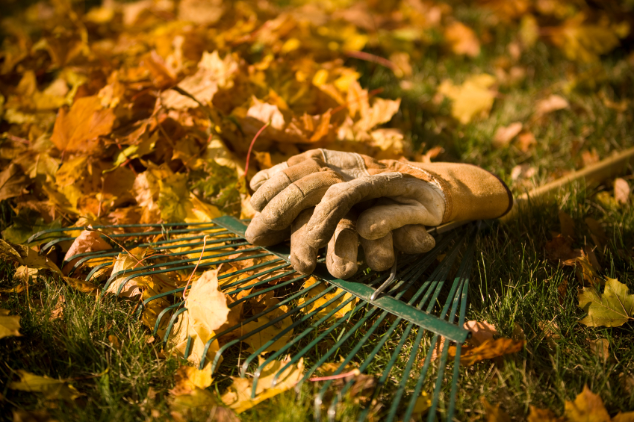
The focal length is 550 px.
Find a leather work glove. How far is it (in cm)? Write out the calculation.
Pixel: (365, 207)
Edge pixels: (251, 222), (511, 196)
Size in the image = sqrt((511 - 251)^2 + (222 - 196)^2) = 261 px
True size: about 23.5 cm
Depth = focal length * true size / size in the image = 550 * 23.5 / 261 = 49.5 cm
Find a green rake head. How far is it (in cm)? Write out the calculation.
Pixel: (350, 335)
Edge pixels: (33, 238), (458, 346)
Size in the image = sqrt((458 - 33)^2 + (346 - 238)^2) = 439 px
True size: about 39.5 cm
Depth = focal length * true size / size in the image = 550 * 39.5 / 439 = 49.5 cm
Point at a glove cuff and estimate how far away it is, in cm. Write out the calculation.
Pixel: (461, 188)
Edge pixels: (385, 160), (511, 208)
Size in the image = sqrt((511 - 385)^2 + (208 - 160)^2) = 135 px
True size: about 13.4 cm
Depth = focal length * true size / size in the image = 550 * 13.4 / 135 = 54.6 cm
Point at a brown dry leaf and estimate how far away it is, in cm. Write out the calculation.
Pixel: (263, 385)
Edge pixels: (225, 403), (303, 364)
Size in the image = sqrt((303 - 225)^2 + (403 - 364)^2) = 87 px
True size: about 6.9 cm
Depth = focal length * true size / size in the image = 550 * 6.9 / 87 = 43.6 cm
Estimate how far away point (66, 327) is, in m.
0.480
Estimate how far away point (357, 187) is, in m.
0.467
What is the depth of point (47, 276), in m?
0.533
